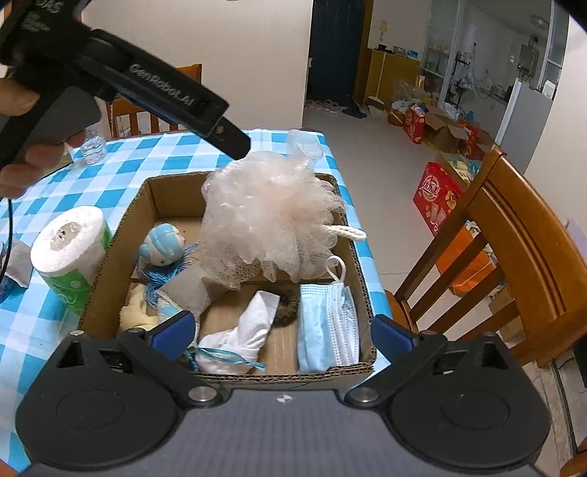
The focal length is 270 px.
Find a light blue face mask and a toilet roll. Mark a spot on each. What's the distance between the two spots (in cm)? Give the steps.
Light blue face mask: pixel (327, 312), depth ≈ 23.1 cm
Toilet roll: pixel (68, 250), depth ≈ 20.3 cm
Gap in the image plane ≈ 25.2 cm
Depth gap = 23.1 − 20.3 = 2.8 cm
Distance = √(gap in the image plane² + depth gap²) = √(25.2² + 2.8²) = 25.4 cm
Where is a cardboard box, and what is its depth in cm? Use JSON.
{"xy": [445, 134], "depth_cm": 232.1}
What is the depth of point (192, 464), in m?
0.04
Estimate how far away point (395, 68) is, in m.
2.69
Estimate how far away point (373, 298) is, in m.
0.29
